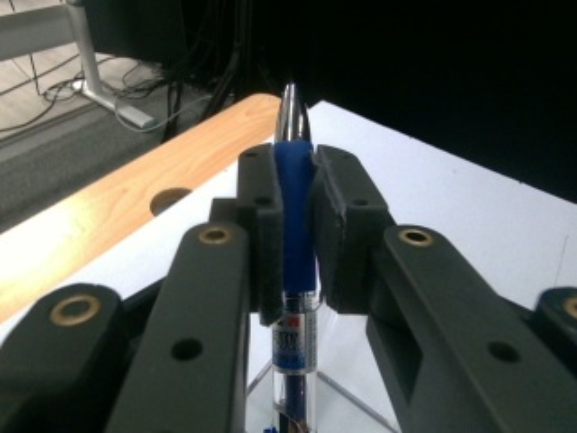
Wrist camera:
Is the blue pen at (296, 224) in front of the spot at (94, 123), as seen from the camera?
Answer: yes
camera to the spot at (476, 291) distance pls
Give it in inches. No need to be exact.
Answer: around 3 in
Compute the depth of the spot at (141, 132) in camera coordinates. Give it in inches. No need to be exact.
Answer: around 60 in
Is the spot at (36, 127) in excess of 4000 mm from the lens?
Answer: no
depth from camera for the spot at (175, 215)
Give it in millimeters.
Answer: around 338 mm
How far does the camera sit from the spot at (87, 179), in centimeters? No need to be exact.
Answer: around 129 cm
